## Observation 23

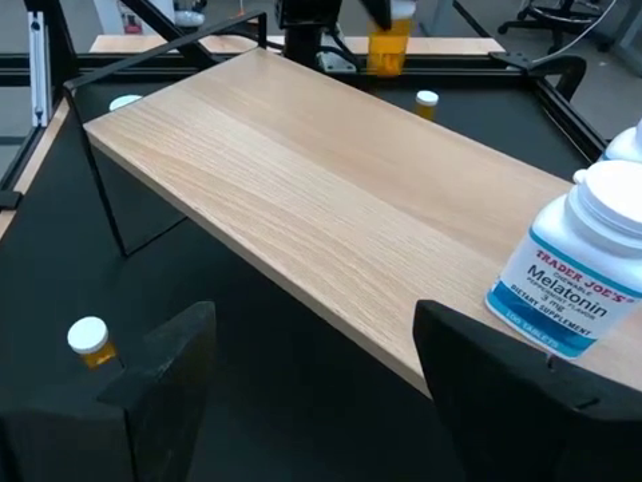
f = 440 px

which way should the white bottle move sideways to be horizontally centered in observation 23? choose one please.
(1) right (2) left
2

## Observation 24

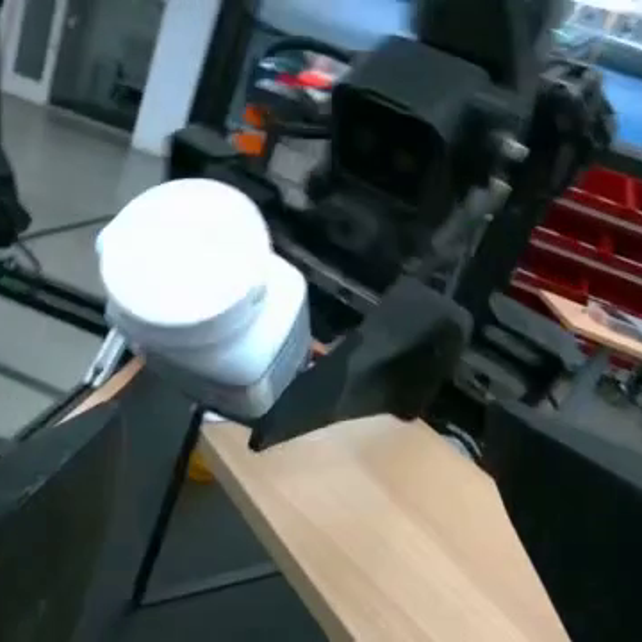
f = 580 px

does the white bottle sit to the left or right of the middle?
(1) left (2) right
1

